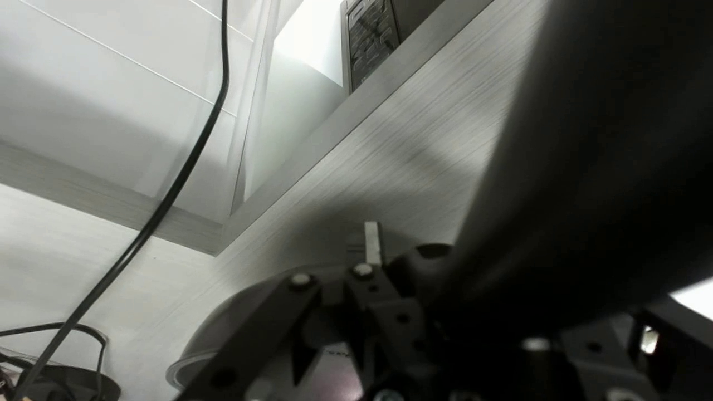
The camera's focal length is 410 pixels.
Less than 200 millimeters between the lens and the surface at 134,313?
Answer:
No
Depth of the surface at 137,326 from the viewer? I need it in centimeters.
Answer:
About 50.2 centimeters
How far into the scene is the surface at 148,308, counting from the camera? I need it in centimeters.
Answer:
About 46.4 centimeters
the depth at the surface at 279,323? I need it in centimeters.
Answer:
About 9.9 centimeters
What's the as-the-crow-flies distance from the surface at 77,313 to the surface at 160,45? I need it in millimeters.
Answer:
About 349 millimeters
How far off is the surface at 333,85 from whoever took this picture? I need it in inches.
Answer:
About 29.8 inches
